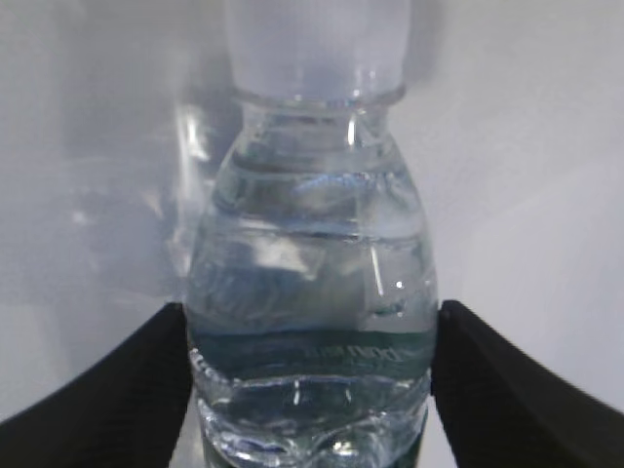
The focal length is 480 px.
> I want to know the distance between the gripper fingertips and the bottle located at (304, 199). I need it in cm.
3.2 cm
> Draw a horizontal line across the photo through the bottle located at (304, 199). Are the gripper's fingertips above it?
no
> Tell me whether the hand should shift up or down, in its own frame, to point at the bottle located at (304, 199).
up
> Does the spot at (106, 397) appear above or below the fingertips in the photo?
below
